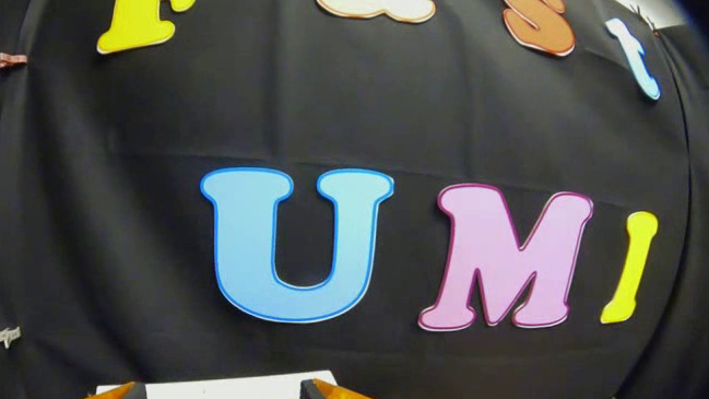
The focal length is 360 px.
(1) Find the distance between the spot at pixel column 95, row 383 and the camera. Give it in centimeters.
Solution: 50.1 cm
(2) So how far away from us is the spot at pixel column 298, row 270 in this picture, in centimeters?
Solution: 57.9 cm
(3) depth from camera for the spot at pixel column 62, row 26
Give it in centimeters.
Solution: 51.1 cm
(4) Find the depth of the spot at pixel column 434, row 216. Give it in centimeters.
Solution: 60.6 cm
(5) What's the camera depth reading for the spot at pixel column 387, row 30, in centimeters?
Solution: 61.3 cm
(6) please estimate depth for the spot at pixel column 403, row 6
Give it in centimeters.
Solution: 61.4 cm
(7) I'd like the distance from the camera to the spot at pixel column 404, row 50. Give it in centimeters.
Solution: 61.3 cm
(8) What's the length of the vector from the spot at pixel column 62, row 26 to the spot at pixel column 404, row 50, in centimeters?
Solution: 75.8 cm
